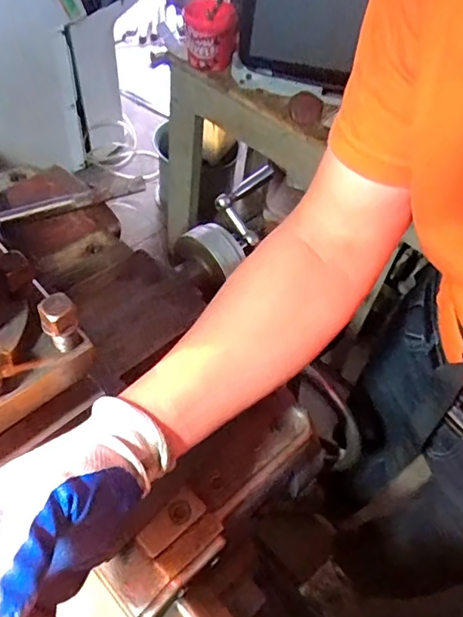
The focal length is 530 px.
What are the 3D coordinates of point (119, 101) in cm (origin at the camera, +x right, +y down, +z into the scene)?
(-44.3, -81.8, 208.8)

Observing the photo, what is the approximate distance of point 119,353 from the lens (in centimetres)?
51.9

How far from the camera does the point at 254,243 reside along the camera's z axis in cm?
67.0

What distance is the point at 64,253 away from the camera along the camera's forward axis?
62.8cm

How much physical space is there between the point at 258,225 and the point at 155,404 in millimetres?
1616

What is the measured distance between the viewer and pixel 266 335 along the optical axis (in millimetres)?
367

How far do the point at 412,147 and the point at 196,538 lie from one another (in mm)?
342

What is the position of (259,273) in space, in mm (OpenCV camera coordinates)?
(20, -26, 393)

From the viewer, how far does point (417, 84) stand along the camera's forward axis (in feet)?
0.989

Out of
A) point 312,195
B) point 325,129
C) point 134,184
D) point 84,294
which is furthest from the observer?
point 325,129

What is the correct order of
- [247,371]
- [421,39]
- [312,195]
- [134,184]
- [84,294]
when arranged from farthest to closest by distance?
1. [134,184]
2. [84,294]
3. [312,195]
4. [247,371]
5. [421,39]

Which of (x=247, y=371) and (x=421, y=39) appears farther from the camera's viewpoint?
(x=247, y=371)

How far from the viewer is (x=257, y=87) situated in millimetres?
1289

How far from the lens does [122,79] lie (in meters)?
2.512

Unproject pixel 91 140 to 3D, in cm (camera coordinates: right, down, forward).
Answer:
(-53.6, -64.2, 200.5)

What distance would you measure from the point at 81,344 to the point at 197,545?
220 mm

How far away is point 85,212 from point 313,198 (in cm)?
37.1

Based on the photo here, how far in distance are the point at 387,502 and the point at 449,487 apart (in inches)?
21.35

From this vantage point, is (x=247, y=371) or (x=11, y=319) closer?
(x=11, y=319)

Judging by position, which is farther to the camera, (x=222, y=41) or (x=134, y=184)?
(x=222, y=41)

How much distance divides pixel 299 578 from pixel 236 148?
1345mm

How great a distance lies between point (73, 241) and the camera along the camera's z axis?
651 millimetres

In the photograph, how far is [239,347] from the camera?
0.358 metres
